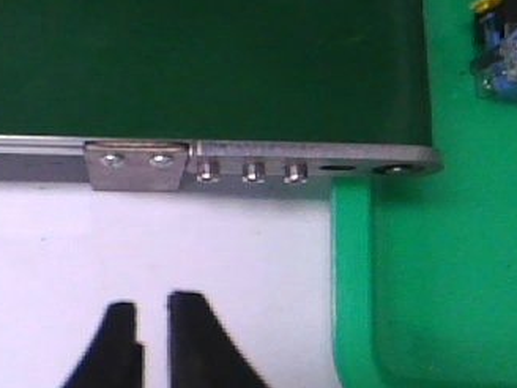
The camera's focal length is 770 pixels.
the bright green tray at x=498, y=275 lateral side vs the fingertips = right
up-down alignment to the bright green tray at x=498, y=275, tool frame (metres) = 0.080 down
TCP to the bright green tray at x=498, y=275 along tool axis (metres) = 0.162
